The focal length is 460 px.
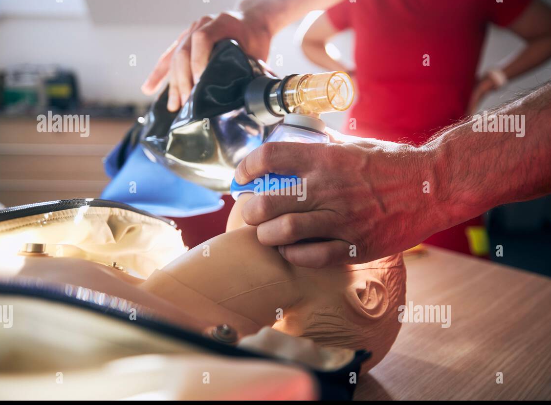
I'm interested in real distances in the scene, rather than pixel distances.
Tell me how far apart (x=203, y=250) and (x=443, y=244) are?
0.89 m

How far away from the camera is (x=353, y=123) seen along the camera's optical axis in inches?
55.6

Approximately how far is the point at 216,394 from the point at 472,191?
0.34 m

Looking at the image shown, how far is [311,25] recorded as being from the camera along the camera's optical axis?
1669 mm

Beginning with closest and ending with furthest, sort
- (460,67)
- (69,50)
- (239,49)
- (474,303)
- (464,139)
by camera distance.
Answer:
1. (464,139)
2. (239,49)
3. (474,303)
4. (460,67)
5. (69,50)

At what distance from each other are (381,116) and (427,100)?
140mm

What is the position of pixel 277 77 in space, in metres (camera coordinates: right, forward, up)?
(0.00, 0.56, 0.15)

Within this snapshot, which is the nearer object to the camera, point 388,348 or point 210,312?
point 210,312

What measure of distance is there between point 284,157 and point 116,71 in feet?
9.96

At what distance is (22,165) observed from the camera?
106 inches

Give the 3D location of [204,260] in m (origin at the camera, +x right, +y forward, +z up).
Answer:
(-0.07, 0.45, -0.06)

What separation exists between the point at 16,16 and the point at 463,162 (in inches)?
128

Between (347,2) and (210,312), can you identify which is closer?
(210,312)

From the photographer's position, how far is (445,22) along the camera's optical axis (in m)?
1.32

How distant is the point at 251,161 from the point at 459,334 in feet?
1.31

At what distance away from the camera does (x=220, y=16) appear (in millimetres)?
666

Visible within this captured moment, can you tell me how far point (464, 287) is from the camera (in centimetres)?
81

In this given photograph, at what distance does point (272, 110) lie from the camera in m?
0.52

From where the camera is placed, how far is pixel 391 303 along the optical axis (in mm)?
505

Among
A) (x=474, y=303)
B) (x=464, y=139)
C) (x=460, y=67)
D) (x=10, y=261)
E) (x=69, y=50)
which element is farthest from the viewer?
(x=69, y=50)

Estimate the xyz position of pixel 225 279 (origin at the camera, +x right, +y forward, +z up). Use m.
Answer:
(-0.05, 0.44, -0.07)

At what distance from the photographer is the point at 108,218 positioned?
49 centimetres

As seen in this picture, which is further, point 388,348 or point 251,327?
point 388,348
